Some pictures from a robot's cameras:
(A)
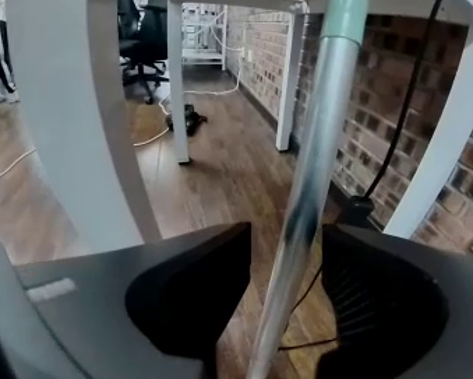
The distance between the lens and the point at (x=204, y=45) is 249.0 cm.
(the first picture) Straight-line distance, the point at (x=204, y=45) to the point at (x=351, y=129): 272.7 cm.
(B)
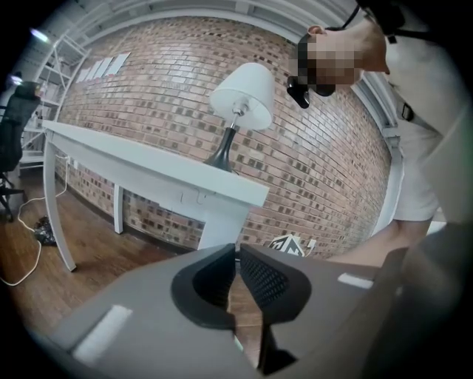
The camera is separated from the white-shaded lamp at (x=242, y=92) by 21.5 cm.
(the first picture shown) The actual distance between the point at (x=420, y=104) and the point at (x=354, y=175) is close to 34.2 cm.
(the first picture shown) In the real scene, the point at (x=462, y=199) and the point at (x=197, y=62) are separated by 294.3 cm, point to point.
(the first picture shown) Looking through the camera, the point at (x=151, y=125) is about 128.6 cm away.
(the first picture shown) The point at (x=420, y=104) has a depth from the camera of 33.9 cm.
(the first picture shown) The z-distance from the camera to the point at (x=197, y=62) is 246.9 cm.
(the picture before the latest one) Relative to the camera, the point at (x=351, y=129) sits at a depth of 60.5 cm.
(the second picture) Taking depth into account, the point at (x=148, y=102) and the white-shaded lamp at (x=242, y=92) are 83.6 cm apart.
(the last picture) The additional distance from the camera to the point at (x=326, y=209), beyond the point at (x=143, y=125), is 31.0 cm.
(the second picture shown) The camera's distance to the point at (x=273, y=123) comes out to 69.8 cm.
